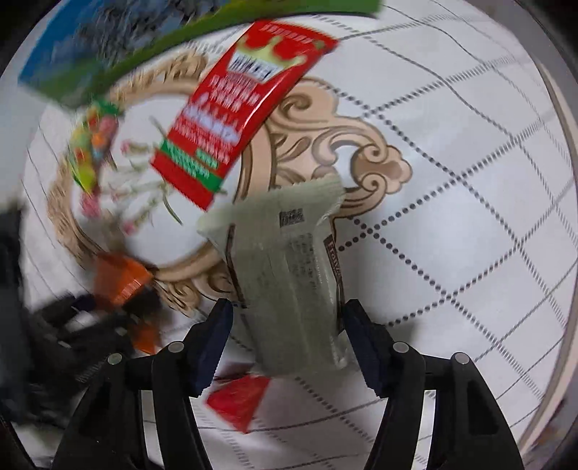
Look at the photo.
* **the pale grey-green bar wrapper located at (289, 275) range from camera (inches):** 4.0
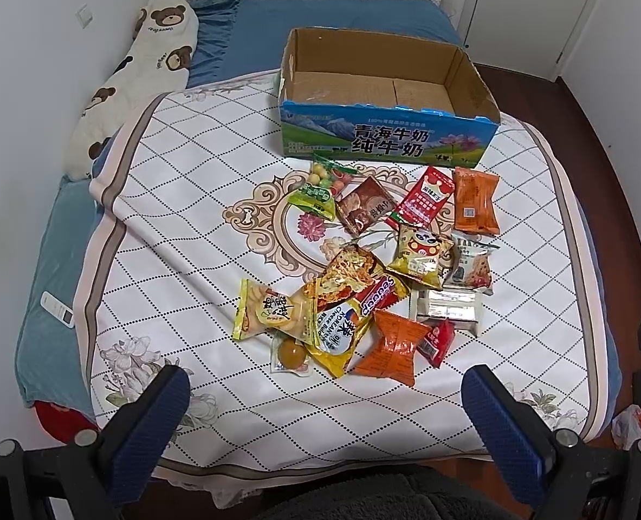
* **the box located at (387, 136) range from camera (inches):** 14.9
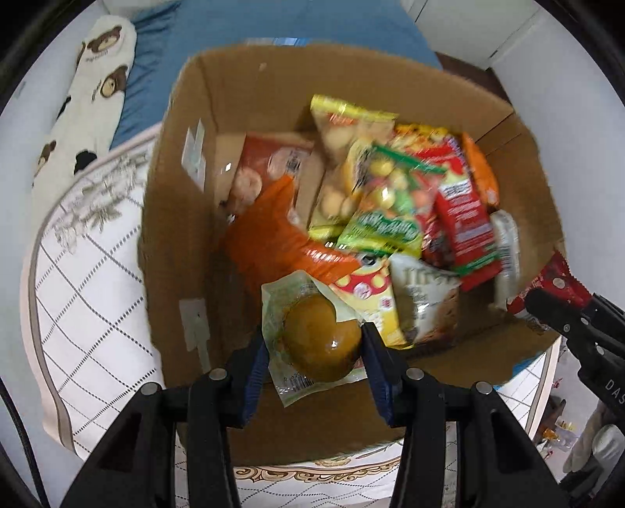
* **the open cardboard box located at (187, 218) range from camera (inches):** 5.4
